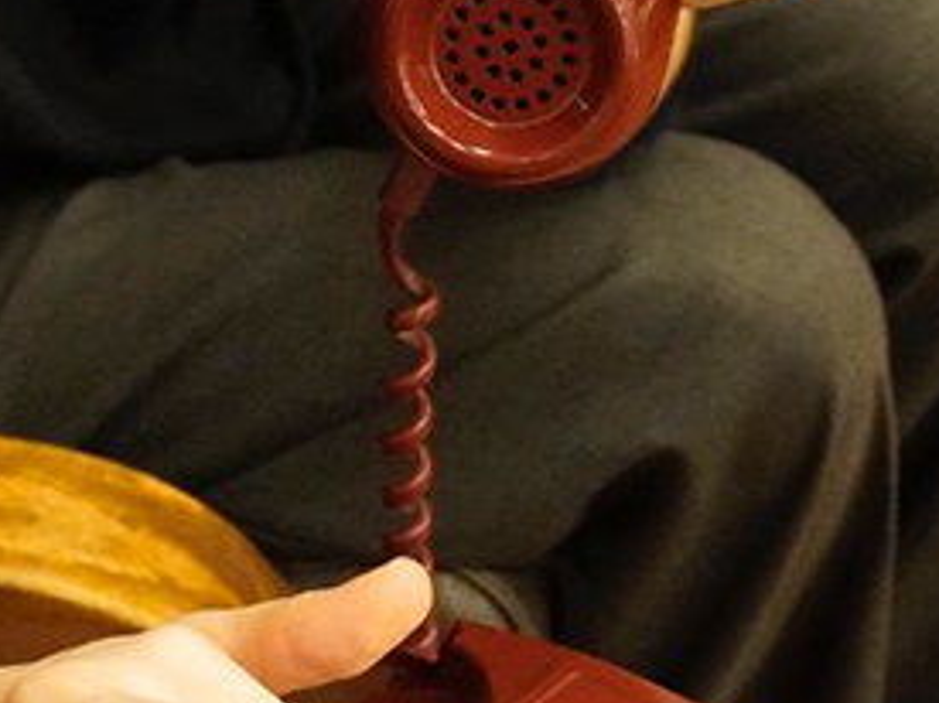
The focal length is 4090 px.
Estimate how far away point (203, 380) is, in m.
1.054
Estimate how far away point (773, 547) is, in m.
1.060
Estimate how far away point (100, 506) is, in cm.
94.2
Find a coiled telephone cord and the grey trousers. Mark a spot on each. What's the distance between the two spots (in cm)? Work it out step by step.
Coiled telephone cord: at (411, 390), depth ≈ 98.8 cm
Grey trousers: at (589, 346), depth ≈ 103.1 cm
Offset across the image ≈ 4.8 cm
Depth offset = 103.1 - 98.8 = 4.3 cm
Distance = √(offset across the image² + depth offset²) = √(4.8² + 4.3²) = 6.4 cm
